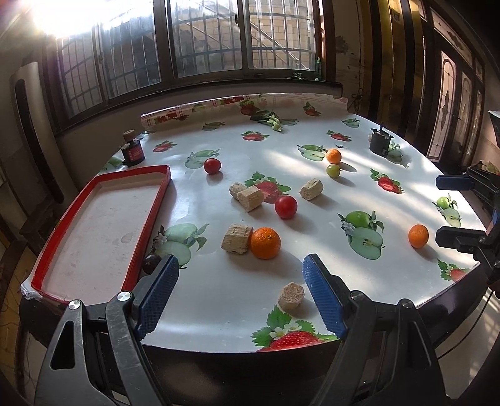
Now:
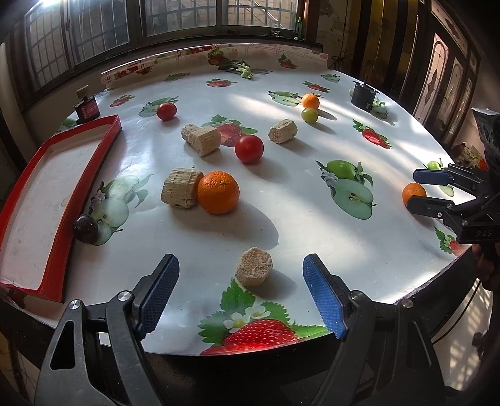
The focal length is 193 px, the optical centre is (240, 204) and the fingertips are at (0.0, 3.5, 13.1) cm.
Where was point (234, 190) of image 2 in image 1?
[277, 242]
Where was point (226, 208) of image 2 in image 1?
[271, 255]
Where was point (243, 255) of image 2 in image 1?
[284, 288]
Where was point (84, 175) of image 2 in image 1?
[148, 220]
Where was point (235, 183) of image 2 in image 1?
[278, 237]
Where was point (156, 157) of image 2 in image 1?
[209, 209]
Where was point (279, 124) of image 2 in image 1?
[308, 184]
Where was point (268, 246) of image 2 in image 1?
[301, 281]
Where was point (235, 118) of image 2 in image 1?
[272, 175]
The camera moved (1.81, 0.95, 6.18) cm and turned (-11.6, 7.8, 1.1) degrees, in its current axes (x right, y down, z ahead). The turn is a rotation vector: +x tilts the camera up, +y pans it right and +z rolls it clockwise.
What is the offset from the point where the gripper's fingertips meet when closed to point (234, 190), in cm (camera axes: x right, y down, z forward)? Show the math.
In image 1: (277, 242)
Lens distortion: too large to triangulate
Depth by eye ≈ 15.8 cm
Right of the camera = (x − centre x) × depth / focal length = (234 − 240) × 15.8 / 193 = -0.5 cm
Down from the camera = (y − centre y) × depth / focal length = (190 − 204) × 15.8 / 193 = -1.1 cm
From the fingertips = (right, down, depth) − fingertips = (-0.5, -1.1, 15.8) − (0.0, 3.5, 13.1) = (-0.5, -4.6, 2.7) cm
Is that point where the fingertips would close? no
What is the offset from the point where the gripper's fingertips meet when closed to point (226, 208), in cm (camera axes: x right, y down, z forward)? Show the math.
In image 1: (271, 255)
Lens distortion: too large to triangulate
Depth by eye ≈ 15.9 cm
Right of the camera = (x − centre x) × depth / focal length = (226 − 240) × 15.9 / 193 = -1.2 cm
Down from the camera = (y − centre y) × depth / focal length = (208 − 204) × 15.9 / 193 = 0.3 cm
From the fingertips = (right, down, depth) − fingertips = (-1.2, 0.3, 15.9) − (0.0, 3.5, 13.1) = (-1.2, -3.2, 2.8) cm
Is that point where the fingertips would close? no
